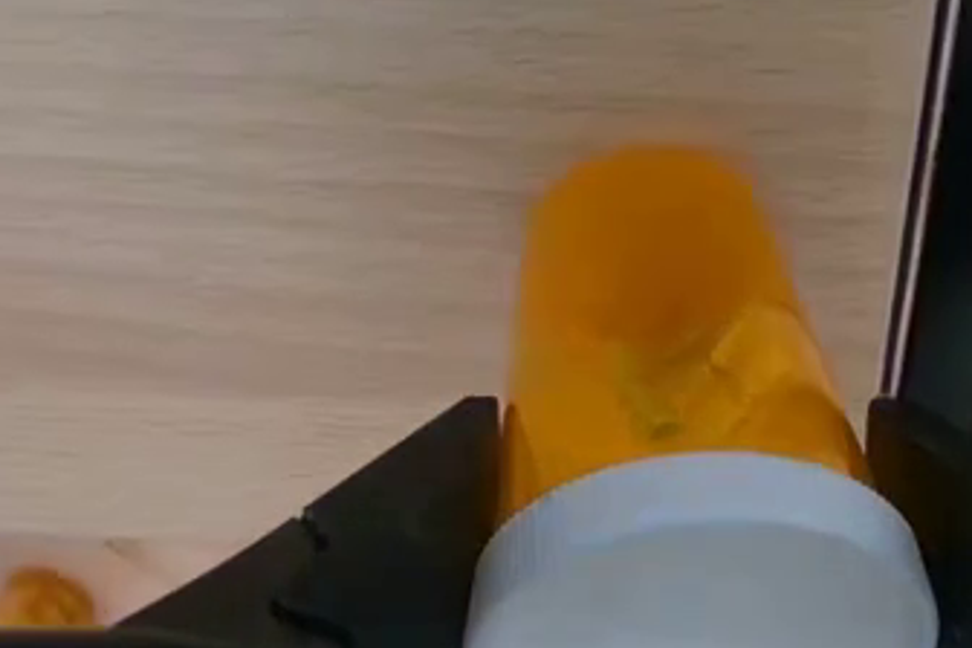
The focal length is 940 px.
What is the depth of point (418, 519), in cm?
7.5
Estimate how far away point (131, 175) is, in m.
0.145
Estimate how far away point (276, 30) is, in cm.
13.6
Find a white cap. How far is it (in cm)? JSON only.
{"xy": [701, 632], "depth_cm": 8.1}
